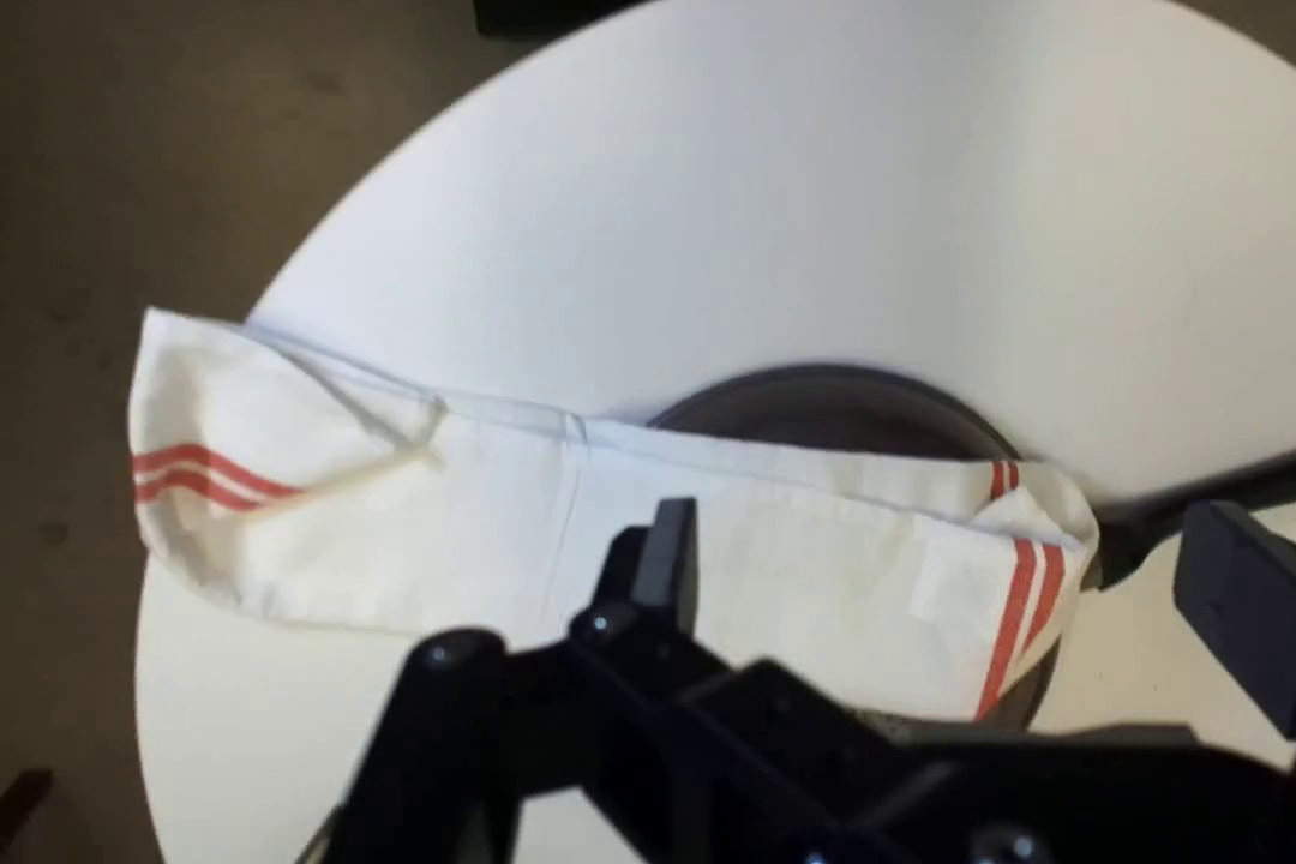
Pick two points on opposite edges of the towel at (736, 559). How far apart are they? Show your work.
Real size ~ 51.0 cm
Endpoints: (133, 455), (1071, 618)
Size in the image = sqrt((1071 - 133)**2 + (618 - 455)**2) = 952 px
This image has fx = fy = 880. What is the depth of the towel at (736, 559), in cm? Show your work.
Distance = focal length * real size / size in the image = 880 * 51.0 / 952 = 47.1 cm
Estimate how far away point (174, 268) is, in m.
1.236
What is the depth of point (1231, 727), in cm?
61.7
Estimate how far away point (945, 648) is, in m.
0.484
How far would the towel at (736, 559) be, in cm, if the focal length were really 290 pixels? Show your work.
Distance = focal length * real size / size in the image = 290 * 51.0 / 952 = 15.5 cm
